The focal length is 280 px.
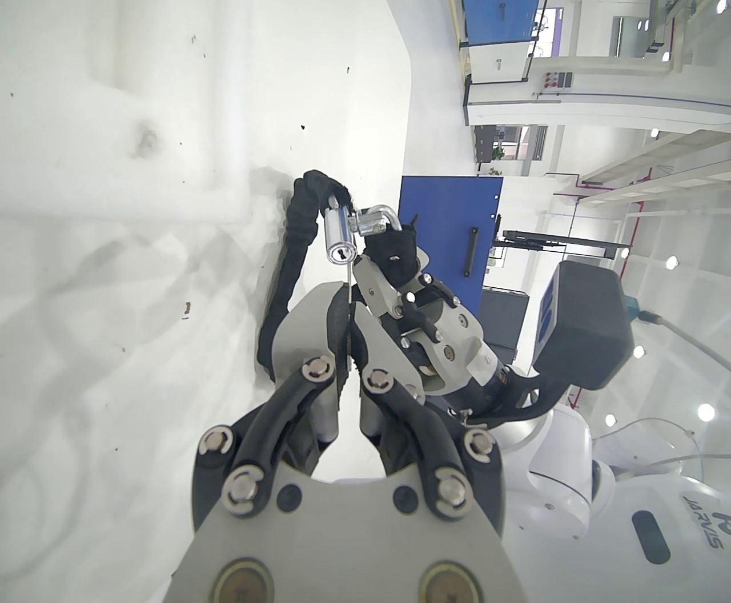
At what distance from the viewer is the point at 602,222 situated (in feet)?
19.28

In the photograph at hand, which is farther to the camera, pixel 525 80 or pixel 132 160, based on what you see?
pixel 525 80

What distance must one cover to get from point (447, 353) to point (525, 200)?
7.78 metres

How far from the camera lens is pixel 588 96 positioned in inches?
151.22

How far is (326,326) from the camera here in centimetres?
10.8

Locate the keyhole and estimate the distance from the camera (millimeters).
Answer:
(341, 252), 164 millimeters

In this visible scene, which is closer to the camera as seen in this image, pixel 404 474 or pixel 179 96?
pixel 404 474

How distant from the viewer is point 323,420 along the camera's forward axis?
3.63 inches

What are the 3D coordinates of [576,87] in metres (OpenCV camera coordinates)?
(3.568, -3.441, 3.922)

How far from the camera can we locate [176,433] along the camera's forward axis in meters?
0.19

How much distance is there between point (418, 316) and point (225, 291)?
0.14m

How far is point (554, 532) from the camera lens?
198mm

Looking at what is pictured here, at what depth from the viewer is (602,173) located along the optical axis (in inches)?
211.93

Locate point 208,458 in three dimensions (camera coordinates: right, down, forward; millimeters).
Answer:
(-36, 39, 68)

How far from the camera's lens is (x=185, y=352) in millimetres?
183

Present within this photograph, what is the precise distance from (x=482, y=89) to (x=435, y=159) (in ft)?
7.31

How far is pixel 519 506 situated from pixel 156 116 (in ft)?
1.10

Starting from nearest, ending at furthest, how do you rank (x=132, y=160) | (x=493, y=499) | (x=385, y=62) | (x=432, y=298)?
(x=493, y=499) → (x=132, y=160) → (x=432, y=298) → (x=385, y=62)
